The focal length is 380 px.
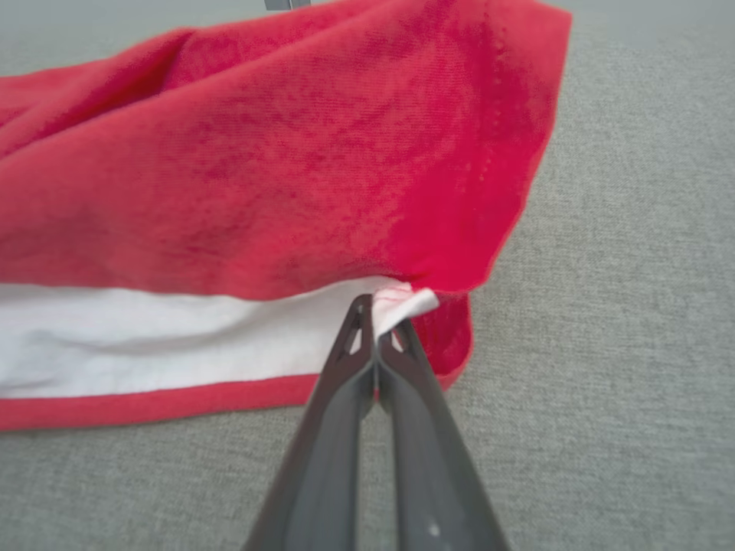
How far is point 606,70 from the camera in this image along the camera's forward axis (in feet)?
0.690

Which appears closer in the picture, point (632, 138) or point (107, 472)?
point (107, 472)

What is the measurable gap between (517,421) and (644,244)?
8.7cm

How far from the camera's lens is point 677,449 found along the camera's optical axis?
0.107 meters

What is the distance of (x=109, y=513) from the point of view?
10.6 cm

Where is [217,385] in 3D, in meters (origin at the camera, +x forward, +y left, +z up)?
(0.116, 0.046, -0.034)

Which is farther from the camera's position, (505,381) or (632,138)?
(632,138)

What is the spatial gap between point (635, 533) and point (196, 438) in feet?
0.415

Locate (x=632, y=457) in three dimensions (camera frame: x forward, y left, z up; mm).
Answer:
(107, -76, -52)

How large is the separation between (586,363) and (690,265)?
6.1 centimetres

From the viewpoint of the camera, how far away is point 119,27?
28.5 centimetres

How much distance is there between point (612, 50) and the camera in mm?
226

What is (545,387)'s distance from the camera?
0.385 feet

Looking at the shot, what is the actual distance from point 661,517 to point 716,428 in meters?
0.033

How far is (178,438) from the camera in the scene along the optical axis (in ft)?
0.378

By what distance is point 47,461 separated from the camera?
0.114 meters
